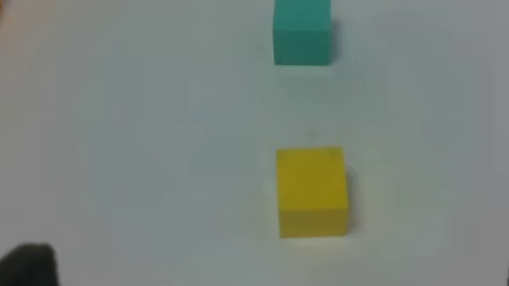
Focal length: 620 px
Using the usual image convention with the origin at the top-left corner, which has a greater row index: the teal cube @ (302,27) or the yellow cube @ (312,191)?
The yellow cube
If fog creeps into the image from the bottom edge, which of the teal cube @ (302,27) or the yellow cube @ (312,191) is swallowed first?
The yellow cube
